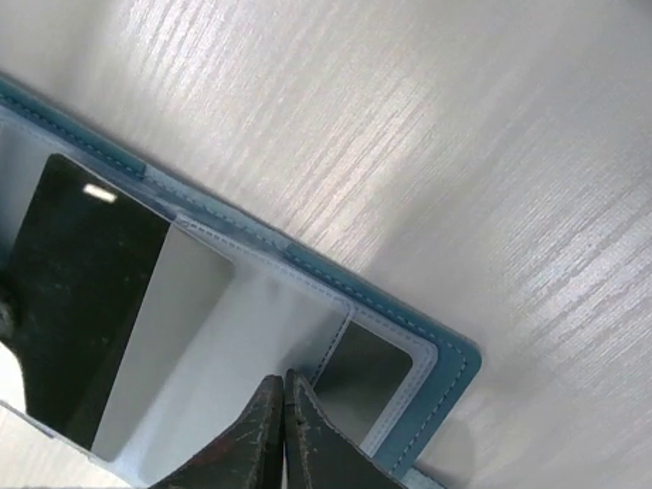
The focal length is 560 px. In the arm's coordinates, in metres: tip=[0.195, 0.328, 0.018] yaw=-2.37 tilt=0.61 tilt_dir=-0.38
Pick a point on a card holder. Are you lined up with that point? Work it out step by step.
Card holder: pixel (274, 306)
Where the gripper would land if it went straight down: (295, 373)
Gap right in the picture ≈ -0.004 m
Gap up in the picture ≈ 0.022 m
Picture right, in the arm's axes = (cos(yaw), sin(yaw)) = (cos(-2.37), sin(-2.37)) = (-0.717, -0.697)
Picture up, in the arm's axes = (-sin(yaw), cos(yaw)) = (0.697, -0.717)
Move = gap right * picture right + gap up * picture up = -0.004 * (-0.717, -0.697) + 0.022 * (0.697, -0.717) = (0.018, -0.013) m
Target = tip + move = (0.195, 0.328) + (0.018, -0.013) = (0.213, 0.315) m
Length of the move = sqrt(0.018^2 + (-0.013)^2) = 0.022 m
Lined up (within 0.02 m)? 0.022 >= 0.02, so no
